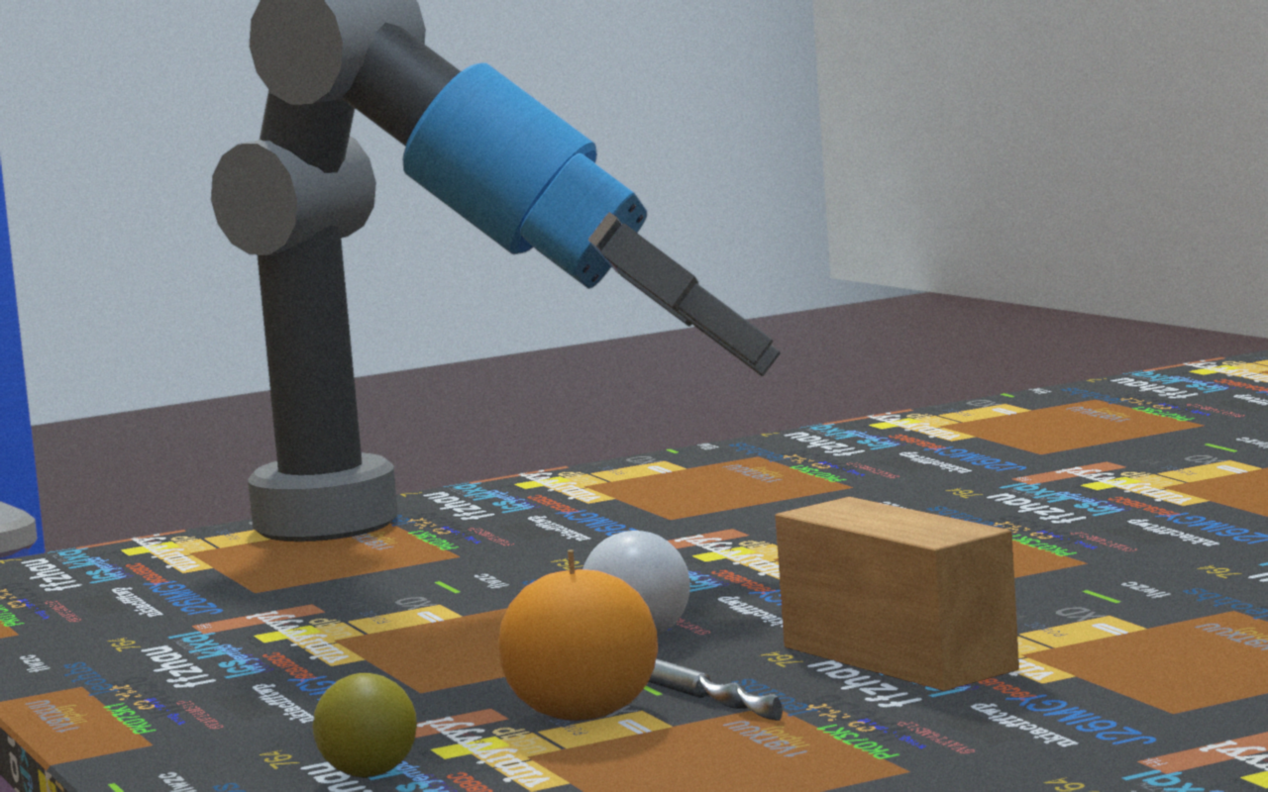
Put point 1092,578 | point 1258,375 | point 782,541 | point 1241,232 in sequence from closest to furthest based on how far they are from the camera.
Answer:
1. point 782,541
2. point 1092,578
3. point 1258,375
4. point 1241,232

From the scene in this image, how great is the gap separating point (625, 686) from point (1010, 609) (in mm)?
175

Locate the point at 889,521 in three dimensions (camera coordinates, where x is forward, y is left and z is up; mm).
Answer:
(1383, -114, -56)

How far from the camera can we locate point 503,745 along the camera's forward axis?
130.5 cm

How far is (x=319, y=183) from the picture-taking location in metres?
1.70

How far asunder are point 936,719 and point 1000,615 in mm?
74

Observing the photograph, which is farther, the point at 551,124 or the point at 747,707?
the point at 551,124

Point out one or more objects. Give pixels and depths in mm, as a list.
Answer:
- ball (365, 725): 1253 mm

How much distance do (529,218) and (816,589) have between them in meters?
0.27

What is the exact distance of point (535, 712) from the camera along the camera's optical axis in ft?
4.44

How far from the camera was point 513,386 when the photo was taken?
593.5 cm

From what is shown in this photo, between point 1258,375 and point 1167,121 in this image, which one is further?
point 1167,121

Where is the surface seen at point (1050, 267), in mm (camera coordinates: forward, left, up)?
(6350, -855, 263)

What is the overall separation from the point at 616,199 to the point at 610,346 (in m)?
4.78

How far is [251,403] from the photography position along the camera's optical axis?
19.590ft

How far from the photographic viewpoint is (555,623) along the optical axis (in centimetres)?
130.5

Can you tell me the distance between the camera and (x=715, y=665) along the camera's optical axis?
140.5cm

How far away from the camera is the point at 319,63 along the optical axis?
1579 mm
